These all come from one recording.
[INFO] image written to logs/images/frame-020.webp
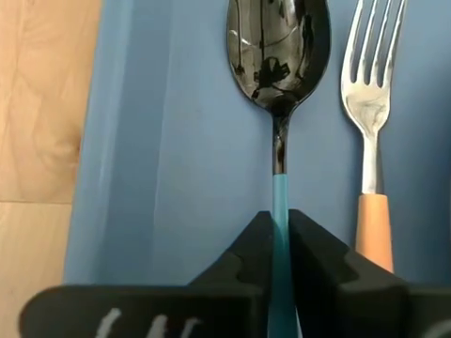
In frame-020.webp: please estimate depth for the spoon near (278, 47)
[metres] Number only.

0.116

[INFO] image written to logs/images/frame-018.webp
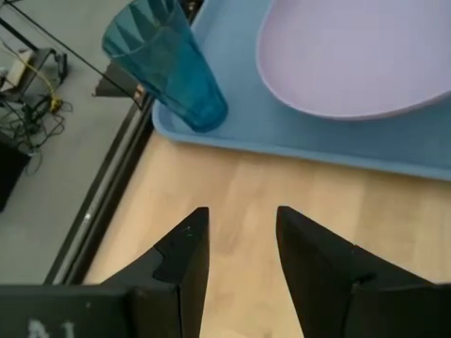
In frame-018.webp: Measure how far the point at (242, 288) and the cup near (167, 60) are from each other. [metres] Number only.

0.239

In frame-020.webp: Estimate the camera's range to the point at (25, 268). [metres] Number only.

0.108

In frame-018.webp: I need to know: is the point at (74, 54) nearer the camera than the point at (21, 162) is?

No.

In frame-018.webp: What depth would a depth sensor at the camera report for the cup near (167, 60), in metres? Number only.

0.303

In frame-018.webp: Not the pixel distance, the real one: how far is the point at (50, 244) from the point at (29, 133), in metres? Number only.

1.046

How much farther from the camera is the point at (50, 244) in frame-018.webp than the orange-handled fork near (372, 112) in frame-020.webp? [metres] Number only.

1.607

